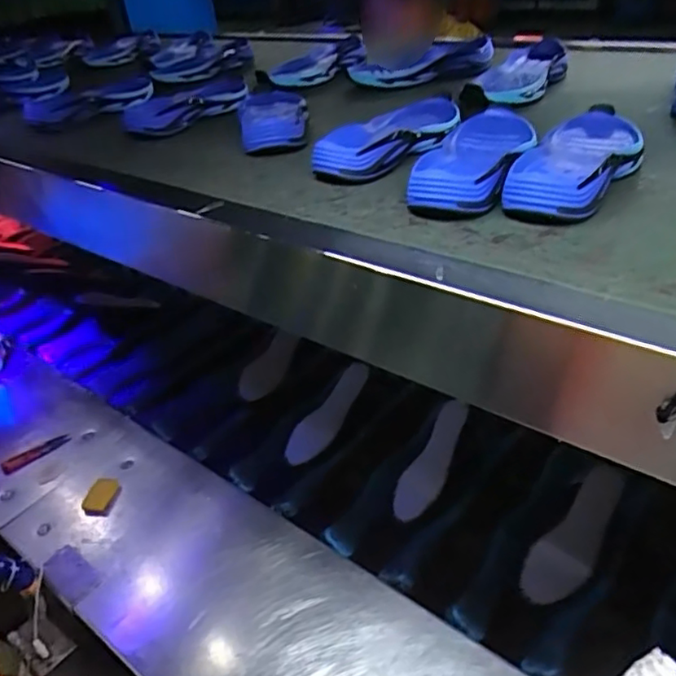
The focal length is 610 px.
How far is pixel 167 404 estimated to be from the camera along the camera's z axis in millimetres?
1177

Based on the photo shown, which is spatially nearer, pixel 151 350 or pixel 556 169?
pixel 556 169

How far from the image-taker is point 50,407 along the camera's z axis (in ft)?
3.386

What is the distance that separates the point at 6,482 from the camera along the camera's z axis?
914mm

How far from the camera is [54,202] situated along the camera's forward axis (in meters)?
0.766

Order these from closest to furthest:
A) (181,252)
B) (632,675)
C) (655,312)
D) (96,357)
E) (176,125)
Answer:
(632,675) < (655,312) < (181,252) < (176,125) < (96,357)

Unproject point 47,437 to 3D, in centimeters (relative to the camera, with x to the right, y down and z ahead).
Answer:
(-46.9, 16.1, 98.2)

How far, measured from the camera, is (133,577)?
30.12 inches

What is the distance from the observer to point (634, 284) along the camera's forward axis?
401mm

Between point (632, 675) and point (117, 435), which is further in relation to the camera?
point (117, 435)

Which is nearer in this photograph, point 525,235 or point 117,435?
point 525,235

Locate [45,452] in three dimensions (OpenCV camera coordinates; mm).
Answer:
(-463, 181, 960)

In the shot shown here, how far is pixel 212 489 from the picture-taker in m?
0.865

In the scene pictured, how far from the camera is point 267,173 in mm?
673

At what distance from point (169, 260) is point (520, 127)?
0.389 meters

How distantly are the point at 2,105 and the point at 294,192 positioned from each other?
741mm

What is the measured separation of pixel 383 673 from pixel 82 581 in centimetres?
39.4

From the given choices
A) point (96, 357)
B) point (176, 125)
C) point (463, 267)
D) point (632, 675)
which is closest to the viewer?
point (632, 675)

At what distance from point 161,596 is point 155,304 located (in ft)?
2.466

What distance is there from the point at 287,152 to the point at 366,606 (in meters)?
0.526

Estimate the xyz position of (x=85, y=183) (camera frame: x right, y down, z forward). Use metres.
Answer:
(-0.286, -0.175, 0.689)

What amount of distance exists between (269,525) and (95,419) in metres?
0.388

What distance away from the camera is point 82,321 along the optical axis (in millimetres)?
1252
